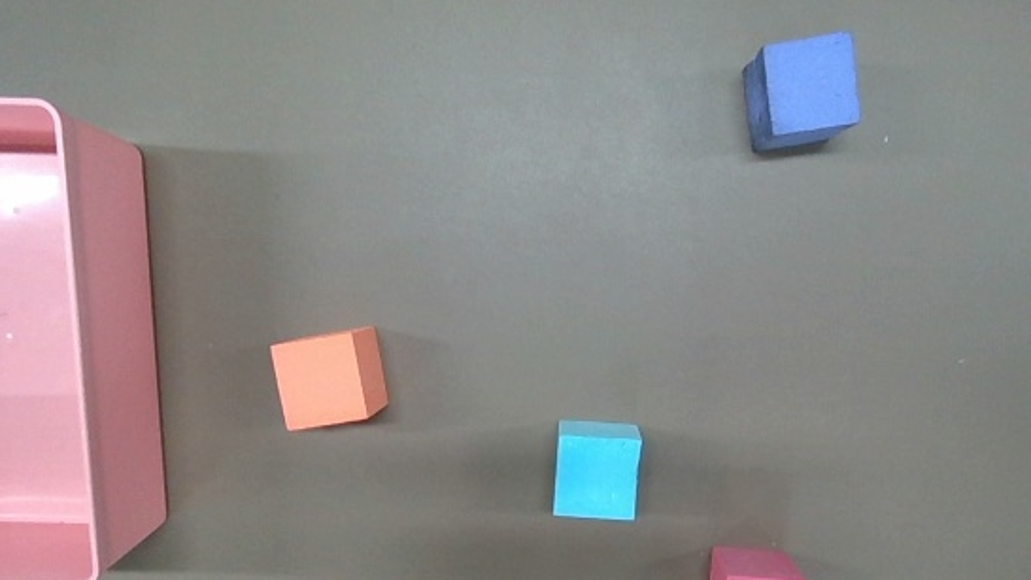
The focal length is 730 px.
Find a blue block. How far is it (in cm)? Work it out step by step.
Position in the image: (803, 85)
Edges: (747, 99), (855, 84)
Size in the image = √((855 - 747)² + (99 - 84)²) = 109 px
True size ≈ 7.3 cm
Depth = focal length × true size / size in the image = 730 × 7.3 / 109 = 48.9 cm
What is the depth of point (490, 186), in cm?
55.2
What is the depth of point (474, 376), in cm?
57.5
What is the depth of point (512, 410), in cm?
57.9
